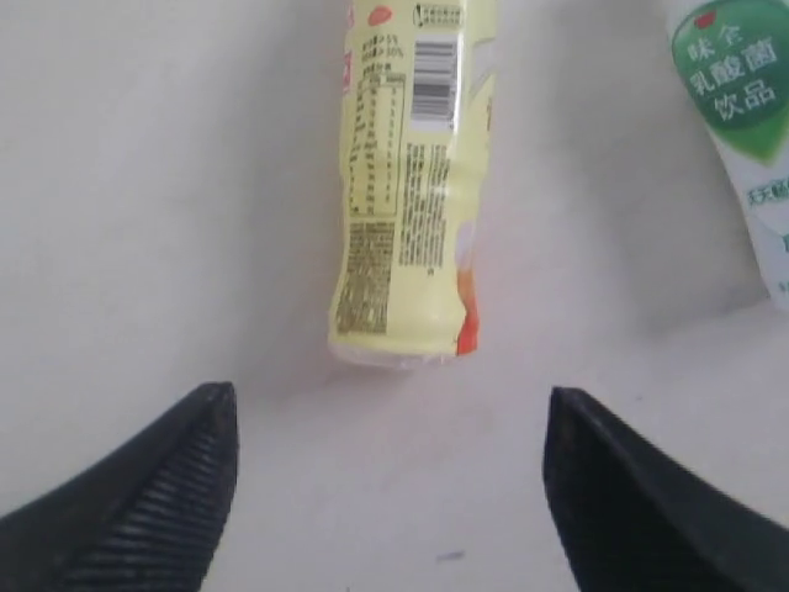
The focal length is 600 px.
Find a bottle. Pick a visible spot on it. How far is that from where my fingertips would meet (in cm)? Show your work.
Where the fingertips would meet: pixel (400, 430), depth ~ 12.0 cm
Bottle: pixel (421, 77), depth ~ 23.5 cm
Forward = object depth - fingertip depth = 23.5 - 12.0 = 11.5 cm
Right of the fingertips ~ 1.0 cm
Down from the fingertips ~ -10.6 cm
Straight-line distance = sqrt(forward**2 + right**2 + down**2) = sqrt(11.5**2 + 1.0**2 + (-10.6)**2) = 15.7 cm
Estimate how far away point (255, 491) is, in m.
0.29
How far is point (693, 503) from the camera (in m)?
0.08
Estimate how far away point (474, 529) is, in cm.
28.9
